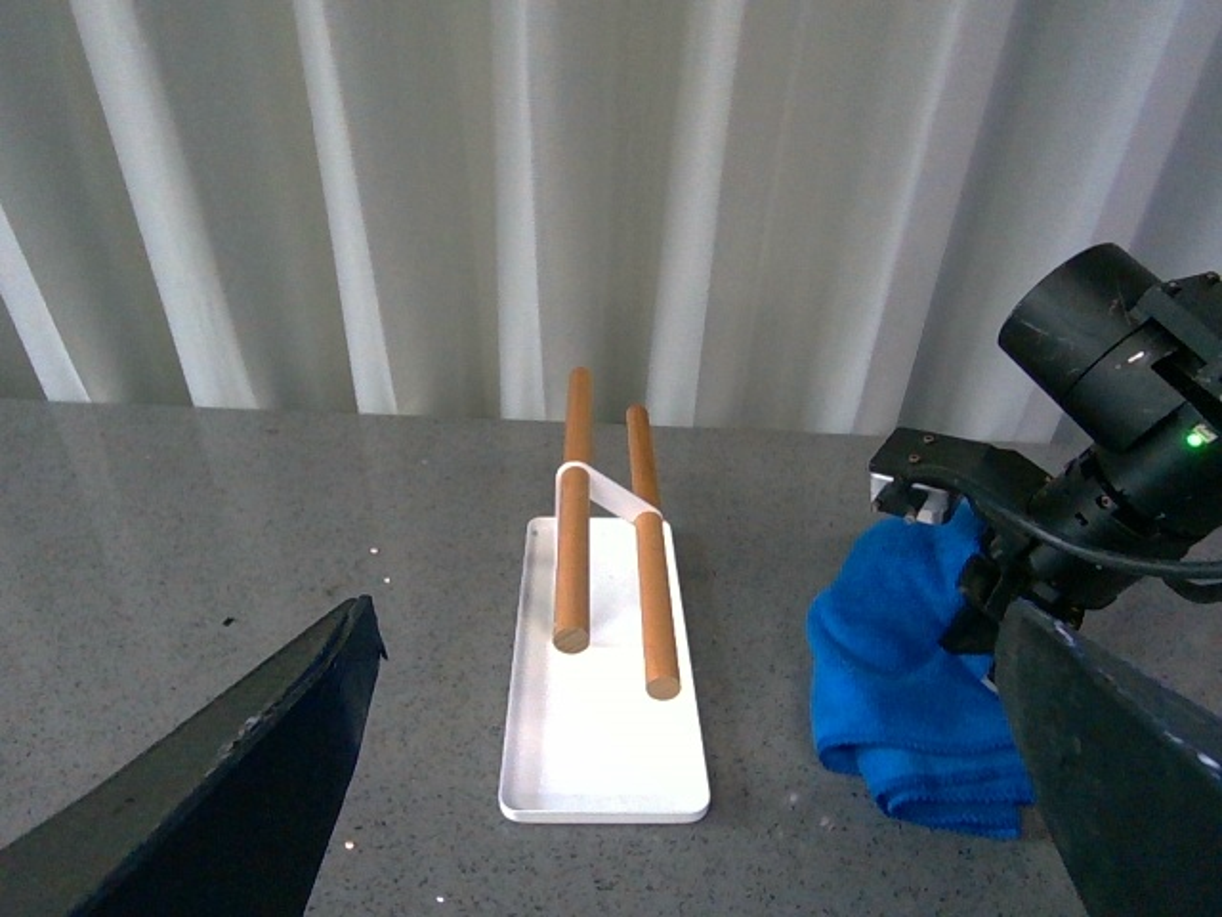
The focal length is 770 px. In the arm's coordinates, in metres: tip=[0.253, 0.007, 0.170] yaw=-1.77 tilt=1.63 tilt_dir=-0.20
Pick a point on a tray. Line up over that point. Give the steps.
Tray: pixel (604, 753)
Going straight down, the gripper lands: below the picture
Gap right in the picture ~ -0.004 m
Gap up in the picture ~ 0.218 m
Picture right, in the arm's axes = (cos(yaw), sin(yaw)) = (cos(-1.77), sin(-1.77)) = (-0.198, -0.980)
Picture up, in the arm's axes = (-sin(yaw), cos(yaw)) = (0.980, -0.198)
Move = gap right * picture right + gap up * picture up = -0.004 * (-0.198, -0.980) + 0.218 * (0.980, -0.198) = (0.214, -0.039) m
New position = tip + move = (0.253, 0.007) + (0.214, -0.039) = (0.467, -0.032) m
Distance to move = sqrt(0.214**2 + (-0.039)**2) = 0.218 m
Lined up before the move (within 0.02 m)? 0.218 >= 0.02, so no
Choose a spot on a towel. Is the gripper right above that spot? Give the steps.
Towel: pixel (905, 715)
Going straight down, the gripper lands: below the picture
Gap right in the picture ~ 0.144 m
Gap up in the picture ~ 0.200 m
Picture right, in the arm's axes = (cos(yaw), sin(yaw)) = (cos(-1.77), sin(-1.77)) = (-0.198, -0.980)
Picture up, in the arm's axes = (-sin(yaw), cos(yaw)) = (0.980, -0.198)
Move = gap right * picture right + gap up * picture up = 0.144 * (-0.198, -0.980) + 0.200 * (0.980, -0.198) = (0.167, -0.181) m
New position = tip + move = (0.253, 0.007) + (0.167, -0.181) = (0.420, -0.174) m
Distance to move = sqrt(0.167**2 + (-0.181)**2) = 0.246 m
Lined up (within 0.02 m)? 0.246 >= 0.02, so no
